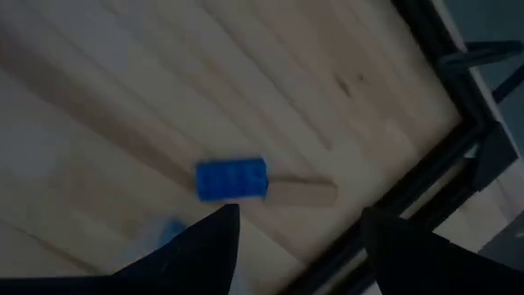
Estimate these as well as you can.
Along whichever side is longest, how long is the small blue block?

It's 6.5 cm long.

The small blue block less wide than 7 cm? True or false?

true

